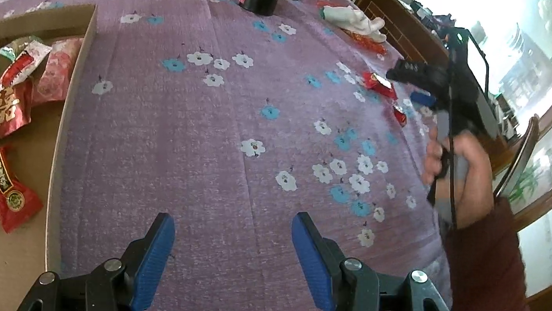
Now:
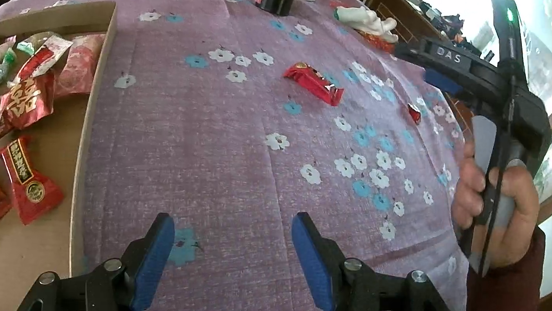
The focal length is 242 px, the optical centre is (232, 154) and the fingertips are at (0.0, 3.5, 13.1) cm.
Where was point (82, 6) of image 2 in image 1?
[62, 10]
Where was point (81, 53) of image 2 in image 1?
[59, 59]
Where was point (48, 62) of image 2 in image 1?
[28, 68]
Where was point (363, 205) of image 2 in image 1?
[341, 212]
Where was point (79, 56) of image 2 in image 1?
[57, 63]
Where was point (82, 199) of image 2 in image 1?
[58, 207]
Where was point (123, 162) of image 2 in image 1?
[97, 170]
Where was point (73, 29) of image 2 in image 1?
[54, 33]
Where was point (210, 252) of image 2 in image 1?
[181, 260]
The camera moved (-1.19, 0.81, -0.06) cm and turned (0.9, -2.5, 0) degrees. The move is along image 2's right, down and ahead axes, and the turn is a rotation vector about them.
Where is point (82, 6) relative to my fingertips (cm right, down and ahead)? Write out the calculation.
In image 1: (62, 10)
Lens distortion: too large to triangulate
Depth by eye ~ 18.8 cm
Right of the camera ~ -16.4 cm
Down from the camera ~ -16.0 cm
From the fingertips = (right, down, depth) - fingertips = (-16.4, -16.0, 18.8) - (0.0, 3.5, 13.1) = (-16.4, -19.5, 5.7) cm
Would the fingertips close on that exact spot? no
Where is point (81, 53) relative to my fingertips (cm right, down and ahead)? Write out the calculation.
In image 1: (59, 59)
Lens distortion: too large to triangulate
Depth by eye ~ 17.1 cm
Right of the camera ~ -13.5 cm
Down from the camera ~ -9.0 cm
From the fingertips = (right, down, depth) - fingertips = (-13.5, -9.0, 17.1) - (0.0, 3.5, 13.1) = (-13.5, -12.5, 4.0) cm
Would the fingertips close on that exact spot? no
